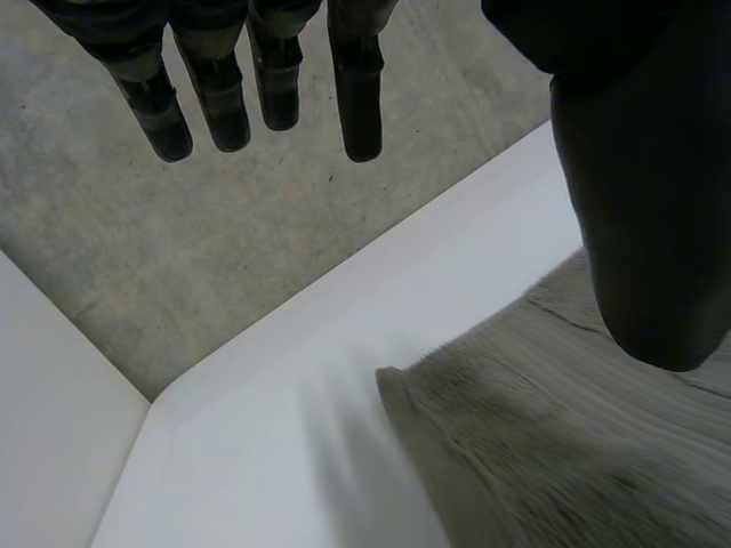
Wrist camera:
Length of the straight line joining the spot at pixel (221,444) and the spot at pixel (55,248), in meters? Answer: around 0.334 meters
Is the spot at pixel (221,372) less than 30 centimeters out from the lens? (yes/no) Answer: no
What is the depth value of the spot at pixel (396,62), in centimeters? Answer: around 55.7 centimeters
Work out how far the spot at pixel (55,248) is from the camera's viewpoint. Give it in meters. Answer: around 0.515 meters
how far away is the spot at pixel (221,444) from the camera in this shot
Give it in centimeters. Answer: around 36.0 centimeters
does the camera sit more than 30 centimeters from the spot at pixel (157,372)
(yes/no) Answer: yes
